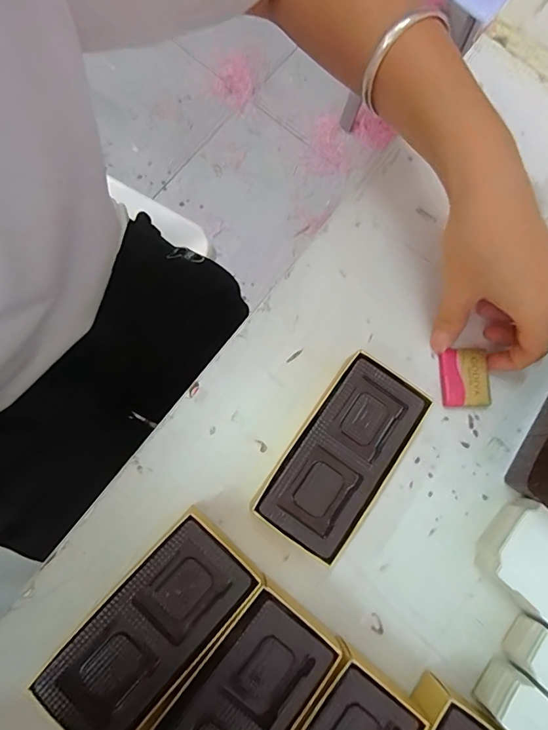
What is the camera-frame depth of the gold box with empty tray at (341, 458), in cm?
26.2
